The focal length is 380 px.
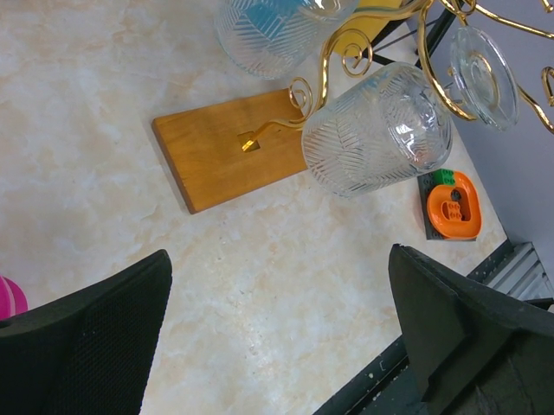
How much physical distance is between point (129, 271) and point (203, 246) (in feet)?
1.10

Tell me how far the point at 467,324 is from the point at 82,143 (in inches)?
16.77

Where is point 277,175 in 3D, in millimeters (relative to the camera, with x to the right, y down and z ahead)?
(1, -42, 504)

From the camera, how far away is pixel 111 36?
1.500 ft

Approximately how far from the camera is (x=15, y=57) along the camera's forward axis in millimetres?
400

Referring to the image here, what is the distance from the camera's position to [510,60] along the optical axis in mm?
710

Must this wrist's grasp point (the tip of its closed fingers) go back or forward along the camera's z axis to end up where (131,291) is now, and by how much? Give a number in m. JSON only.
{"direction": "back", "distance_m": 0.040}

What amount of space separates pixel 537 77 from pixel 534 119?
0.08 metres

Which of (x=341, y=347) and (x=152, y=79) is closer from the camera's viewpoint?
(x=152, y=79)

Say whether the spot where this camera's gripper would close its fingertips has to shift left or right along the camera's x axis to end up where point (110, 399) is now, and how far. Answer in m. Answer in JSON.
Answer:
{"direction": "left", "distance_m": 0.046}

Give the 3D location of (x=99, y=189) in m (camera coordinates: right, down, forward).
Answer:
(-0.192, -0.019, 0.409)

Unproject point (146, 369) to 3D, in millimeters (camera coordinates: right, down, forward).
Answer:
(-42, 52, 121)

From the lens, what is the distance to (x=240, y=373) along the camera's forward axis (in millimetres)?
433

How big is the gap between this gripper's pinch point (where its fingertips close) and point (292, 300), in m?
0.35

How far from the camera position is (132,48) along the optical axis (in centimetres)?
46.6

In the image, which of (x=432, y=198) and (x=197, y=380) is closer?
(x=197, y=380)

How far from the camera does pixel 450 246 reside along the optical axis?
67.0cm

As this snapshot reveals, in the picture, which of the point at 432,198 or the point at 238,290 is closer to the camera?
the point at 238,290

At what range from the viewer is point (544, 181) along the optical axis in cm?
73.8

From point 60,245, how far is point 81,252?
21 mm

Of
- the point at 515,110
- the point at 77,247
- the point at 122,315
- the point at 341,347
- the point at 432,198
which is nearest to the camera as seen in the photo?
the point at 122,315

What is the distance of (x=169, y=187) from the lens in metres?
0.45

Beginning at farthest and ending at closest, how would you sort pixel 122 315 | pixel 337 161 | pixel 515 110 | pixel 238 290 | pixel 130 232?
pixel 238 290 > pixel 130 232 > pixel 337 161 > pixel 515 110 > pixel 122 315

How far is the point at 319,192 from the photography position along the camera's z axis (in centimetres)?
55.4

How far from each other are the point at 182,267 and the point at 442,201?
462 mm

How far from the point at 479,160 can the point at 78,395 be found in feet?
2.98

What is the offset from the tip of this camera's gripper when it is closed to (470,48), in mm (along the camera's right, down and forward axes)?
(92, -97, 31)
